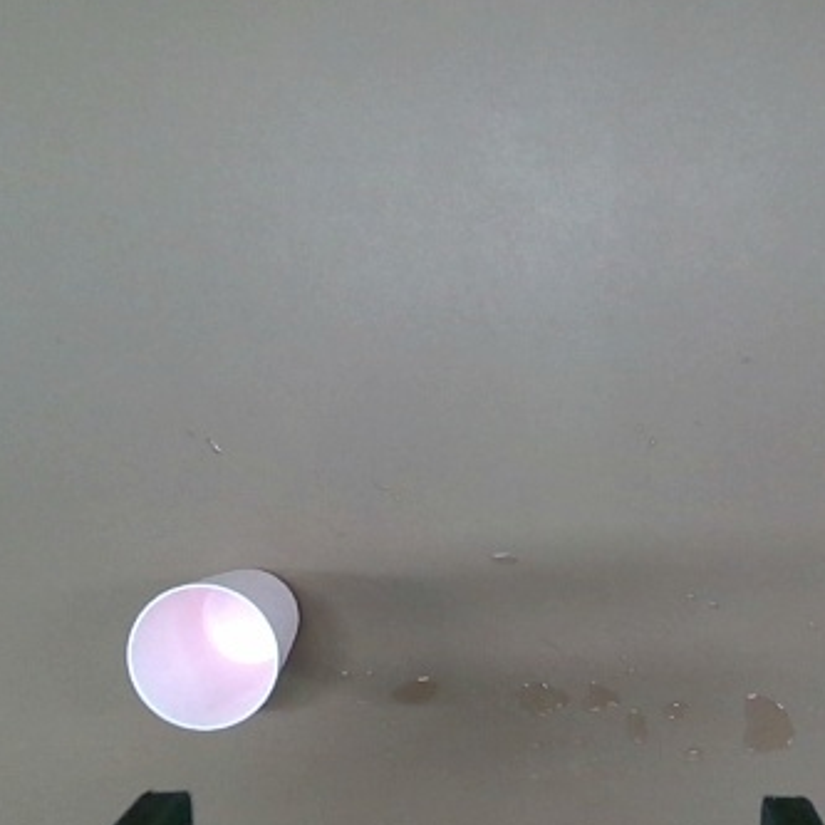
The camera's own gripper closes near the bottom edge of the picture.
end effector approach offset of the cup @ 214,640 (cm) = 38.7
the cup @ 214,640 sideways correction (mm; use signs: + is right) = -182
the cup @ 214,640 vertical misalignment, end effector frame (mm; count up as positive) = -80
